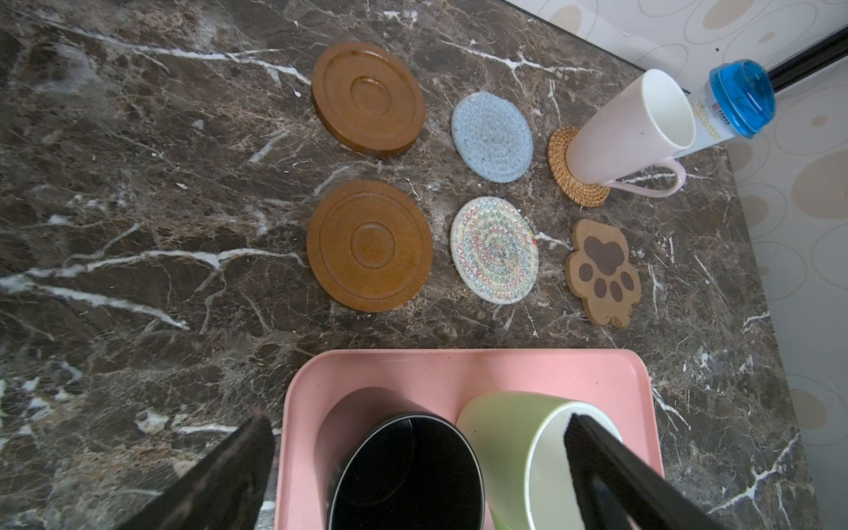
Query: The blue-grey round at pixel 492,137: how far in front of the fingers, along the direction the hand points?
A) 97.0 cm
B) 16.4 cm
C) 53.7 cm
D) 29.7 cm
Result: D
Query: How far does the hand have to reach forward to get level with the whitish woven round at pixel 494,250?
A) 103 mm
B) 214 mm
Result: B
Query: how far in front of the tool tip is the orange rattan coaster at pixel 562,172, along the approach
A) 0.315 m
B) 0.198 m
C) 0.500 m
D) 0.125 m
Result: A
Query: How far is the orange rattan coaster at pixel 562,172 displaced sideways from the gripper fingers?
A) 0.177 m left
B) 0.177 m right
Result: B
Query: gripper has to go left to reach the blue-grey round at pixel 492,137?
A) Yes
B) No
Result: B
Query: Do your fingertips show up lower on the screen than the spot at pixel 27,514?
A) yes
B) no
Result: B
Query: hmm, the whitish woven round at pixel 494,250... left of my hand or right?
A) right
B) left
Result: A
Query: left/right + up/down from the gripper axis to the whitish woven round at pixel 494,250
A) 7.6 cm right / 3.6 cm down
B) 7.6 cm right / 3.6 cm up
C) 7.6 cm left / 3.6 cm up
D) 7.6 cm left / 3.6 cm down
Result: A
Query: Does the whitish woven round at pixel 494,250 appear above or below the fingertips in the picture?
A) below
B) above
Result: B
